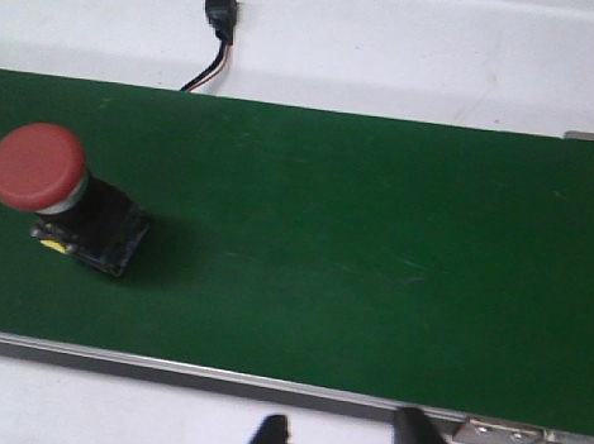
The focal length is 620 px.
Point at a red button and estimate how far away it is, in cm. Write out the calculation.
Location: (37, 163)
Opposite edges: (18, 129), (55, 204)
Size in the image = √((55 − 18)² + (204 − 129)²) = 84 px
Actual size ≈ 3.3 cm
Distance from the camera = focal length × actual size ÷ size in the image = 620 × 3.3 ÷ 84 = 24.4 cm
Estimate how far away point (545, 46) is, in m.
0.426
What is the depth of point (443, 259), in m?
0.301
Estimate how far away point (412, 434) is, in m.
0.103
